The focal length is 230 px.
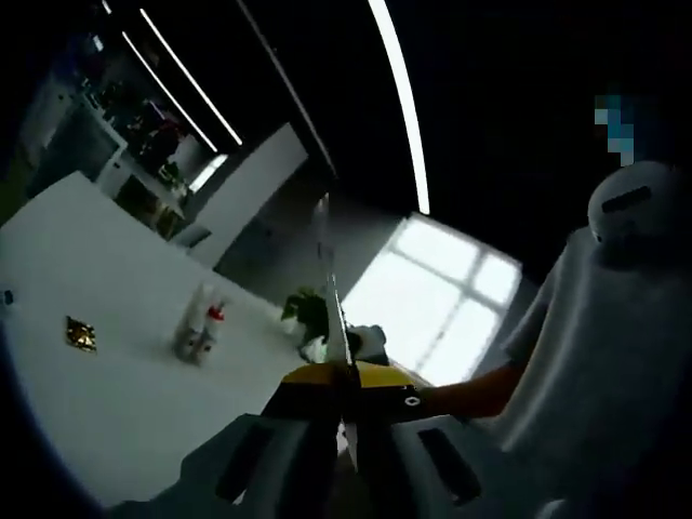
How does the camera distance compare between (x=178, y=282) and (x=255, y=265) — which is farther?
(x=255, y=265)

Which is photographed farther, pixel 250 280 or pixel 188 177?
pixel 188 177

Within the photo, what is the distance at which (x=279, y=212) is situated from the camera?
3.79m

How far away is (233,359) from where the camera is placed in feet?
1.79

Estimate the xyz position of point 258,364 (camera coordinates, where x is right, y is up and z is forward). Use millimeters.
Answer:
(-290, -336, 635)

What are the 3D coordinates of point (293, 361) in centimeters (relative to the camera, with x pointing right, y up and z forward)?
(-24.2, -43.8, 89.5)

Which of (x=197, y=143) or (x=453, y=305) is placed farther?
(x=197, y=143)

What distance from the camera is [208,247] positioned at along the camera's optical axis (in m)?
2.60

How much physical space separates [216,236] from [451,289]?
3013mm

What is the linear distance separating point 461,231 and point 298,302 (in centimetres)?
237.5

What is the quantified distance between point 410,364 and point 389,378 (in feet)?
8.23

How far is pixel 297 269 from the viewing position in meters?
3.16

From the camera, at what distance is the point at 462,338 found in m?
2.19

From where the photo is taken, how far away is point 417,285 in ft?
8.63

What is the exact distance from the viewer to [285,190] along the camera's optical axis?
4033mm

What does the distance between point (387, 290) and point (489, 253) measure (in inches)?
54.63

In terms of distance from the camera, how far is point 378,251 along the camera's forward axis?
9.750 feet

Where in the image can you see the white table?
[97,400]
